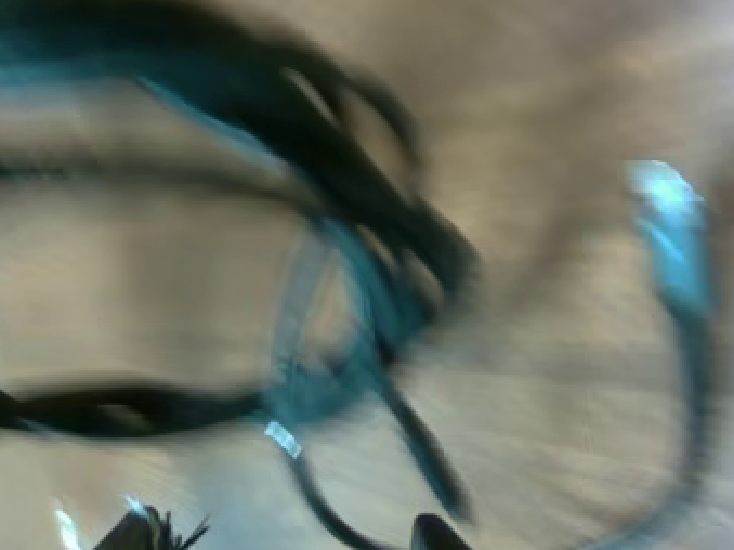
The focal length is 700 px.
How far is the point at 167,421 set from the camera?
0.588 feet

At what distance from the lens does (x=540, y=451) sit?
0.707 feet

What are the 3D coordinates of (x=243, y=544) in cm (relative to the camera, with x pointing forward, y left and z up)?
(41.9, 7.6, -16.4)

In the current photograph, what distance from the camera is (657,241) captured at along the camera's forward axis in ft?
0.555

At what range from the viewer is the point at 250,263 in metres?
0.312

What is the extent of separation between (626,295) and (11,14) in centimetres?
14.8

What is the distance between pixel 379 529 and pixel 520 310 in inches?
5.44

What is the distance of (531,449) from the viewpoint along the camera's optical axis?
218mm

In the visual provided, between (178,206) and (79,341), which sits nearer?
(178,206)

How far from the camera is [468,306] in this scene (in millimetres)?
220

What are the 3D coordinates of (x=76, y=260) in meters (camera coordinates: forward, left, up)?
(0.503, 0.216, 0.010)

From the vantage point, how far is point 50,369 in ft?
2.185

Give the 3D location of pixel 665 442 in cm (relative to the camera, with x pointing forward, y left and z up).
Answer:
(18.4, -7.5, -4.2)

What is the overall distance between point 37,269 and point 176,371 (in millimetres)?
264

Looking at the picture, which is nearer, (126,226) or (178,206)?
(178,206)

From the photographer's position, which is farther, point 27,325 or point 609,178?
point 27,325

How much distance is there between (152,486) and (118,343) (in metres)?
0.122

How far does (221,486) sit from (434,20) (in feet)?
1.027

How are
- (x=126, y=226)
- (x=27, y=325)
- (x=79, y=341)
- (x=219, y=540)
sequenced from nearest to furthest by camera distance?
(x=126, y=226)
(x=219, y=540)
(x=79, y=341)
(x=27, y=325)

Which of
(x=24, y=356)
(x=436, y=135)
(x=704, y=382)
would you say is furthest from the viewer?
(x=24, y=356)

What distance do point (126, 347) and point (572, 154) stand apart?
37.6cm

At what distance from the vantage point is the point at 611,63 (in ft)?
0.541

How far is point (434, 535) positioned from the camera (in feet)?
0.276
